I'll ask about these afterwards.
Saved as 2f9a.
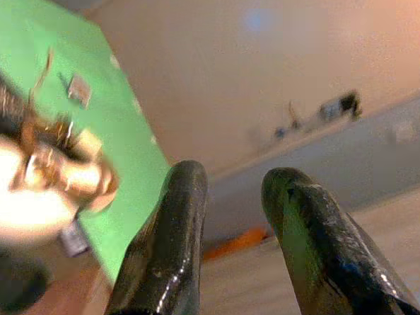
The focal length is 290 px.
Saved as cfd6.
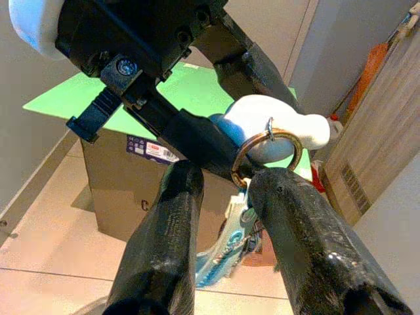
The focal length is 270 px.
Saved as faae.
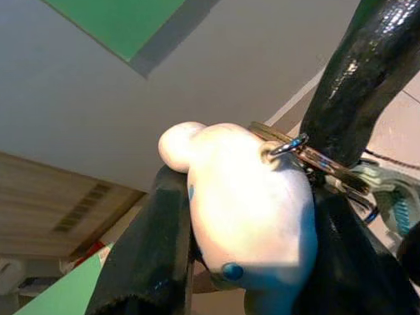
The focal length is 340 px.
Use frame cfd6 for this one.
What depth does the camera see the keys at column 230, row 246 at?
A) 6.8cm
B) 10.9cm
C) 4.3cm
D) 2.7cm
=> B) 10.9cm
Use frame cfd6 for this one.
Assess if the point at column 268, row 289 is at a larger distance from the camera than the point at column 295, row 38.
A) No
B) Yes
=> A) No
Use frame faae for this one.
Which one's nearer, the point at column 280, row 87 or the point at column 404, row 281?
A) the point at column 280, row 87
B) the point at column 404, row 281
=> B) the point at column 404, row 281
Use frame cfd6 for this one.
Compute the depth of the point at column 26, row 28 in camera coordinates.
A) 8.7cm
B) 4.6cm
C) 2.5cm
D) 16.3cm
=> A) 8.7cm
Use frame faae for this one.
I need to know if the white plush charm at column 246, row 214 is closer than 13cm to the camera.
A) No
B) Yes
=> B) Yes
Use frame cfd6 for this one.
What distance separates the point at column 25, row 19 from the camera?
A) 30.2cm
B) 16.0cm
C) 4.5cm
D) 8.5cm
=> D) 8.5cm
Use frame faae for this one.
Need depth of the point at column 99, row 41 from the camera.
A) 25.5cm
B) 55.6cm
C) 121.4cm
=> B) 55.6cm
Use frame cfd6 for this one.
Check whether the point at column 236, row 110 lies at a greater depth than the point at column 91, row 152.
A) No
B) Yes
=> A) No
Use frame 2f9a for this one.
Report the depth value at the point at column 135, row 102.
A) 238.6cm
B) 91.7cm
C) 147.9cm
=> B) 91.7cm
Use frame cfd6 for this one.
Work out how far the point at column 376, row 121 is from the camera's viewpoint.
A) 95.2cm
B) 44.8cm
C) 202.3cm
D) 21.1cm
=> A) 95.2cm
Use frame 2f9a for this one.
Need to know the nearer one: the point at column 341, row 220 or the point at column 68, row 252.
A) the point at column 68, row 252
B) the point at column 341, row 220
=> B) the point at column 341, row 220
